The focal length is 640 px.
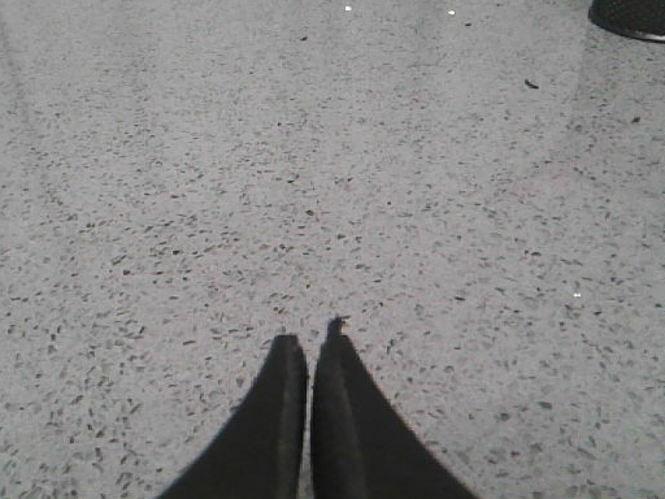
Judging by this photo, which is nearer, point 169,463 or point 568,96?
point 169,463

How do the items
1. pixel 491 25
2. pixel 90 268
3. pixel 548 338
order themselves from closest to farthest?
pixel 548 338 < pixel 90 268 < pixel 491 25

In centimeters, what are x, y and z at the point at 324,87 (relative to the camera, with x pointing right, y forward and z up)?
(-0.4, 31.1, 8.0)

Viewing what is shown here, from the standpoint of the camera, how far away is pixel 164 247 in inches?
8.61

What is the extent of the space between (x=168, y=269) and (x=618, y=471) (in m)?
0.138

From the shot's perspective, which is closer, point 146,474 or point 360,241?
point 146,474

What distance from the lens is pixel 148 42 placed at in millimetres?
370

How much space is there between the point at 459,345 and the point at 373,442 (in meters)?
0.104

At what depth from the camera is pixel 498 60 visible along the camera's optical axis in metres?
0.327

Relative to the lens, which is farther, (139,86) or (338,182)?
(139,86)

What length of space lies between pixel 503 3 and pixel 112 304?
0.315 meters

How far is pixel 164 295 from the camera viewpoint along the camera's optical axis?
7.88 inches

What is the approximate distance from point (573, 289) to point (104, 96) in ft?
0.777

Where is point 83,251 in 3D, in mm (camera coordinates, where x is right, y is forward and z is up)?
(-85, 218, -1)

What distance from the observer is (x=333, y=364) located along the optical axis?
102mm

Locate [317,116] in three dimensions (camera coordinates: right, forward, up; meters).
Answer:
(-0.007, 0.289, 0.061)

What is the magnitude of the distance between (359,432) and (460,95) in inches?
9.53

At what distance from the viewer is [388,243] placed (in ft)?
0.707

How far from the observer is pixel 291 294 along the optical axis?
0.652 feet

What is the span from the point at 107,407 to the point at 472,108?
0.655 ft

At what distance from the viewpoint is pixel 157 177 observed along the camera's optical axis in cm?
25.3

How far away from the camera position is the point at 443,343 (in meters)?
0.181

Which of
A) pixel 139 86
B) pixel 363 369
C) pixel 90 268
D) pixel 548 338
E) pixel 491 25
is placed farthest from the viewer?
pixel 491 25
